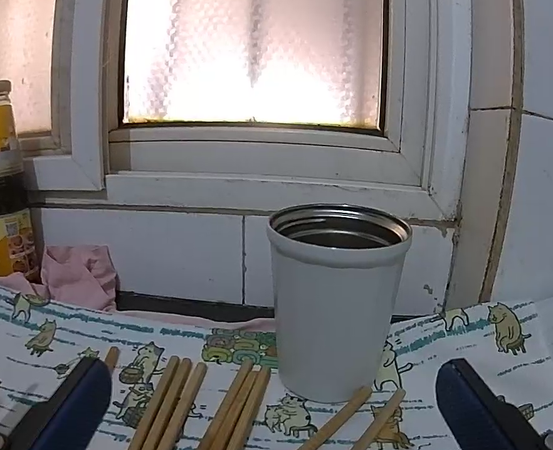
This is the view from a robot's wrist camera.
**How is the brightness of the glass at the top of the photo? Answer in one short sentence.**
The glass is brightly backlit and looks washed out in places.

**Is the separation between the upright white metal cup @ column 335, row 309 and the camera under 100 mm?**
nope

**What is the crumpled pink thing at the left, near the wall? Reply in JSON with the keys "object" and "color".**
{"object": "cloth", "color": "pink"}

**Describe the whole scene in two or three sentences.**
A white cup with a shiny metal inner rim stands on a cloth printed with cartoon cats, with several thin wooden sticks in front of it. Behind it are a white tiled wall and a window with textured glass, and a bottle and a pink cloth are at the left. Two dark gripper fingertips show at the lower left and right.

